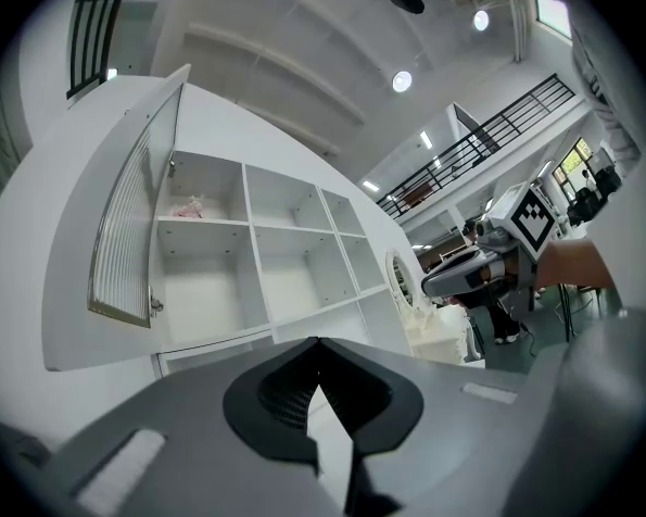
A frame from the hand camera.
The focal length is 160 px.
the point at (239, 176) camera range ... 0.574 m
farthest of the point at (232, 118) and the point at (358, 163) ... The point at (358, 163)
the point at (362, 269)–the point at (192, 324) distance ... 0.861 m
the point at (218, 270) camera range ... 0.561 m
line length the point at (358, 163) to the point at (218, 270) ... 5.361 m
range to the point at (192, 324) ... 0.433 m
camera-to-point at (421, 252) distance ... 6.794 m
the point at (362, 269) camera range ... 0.958 m
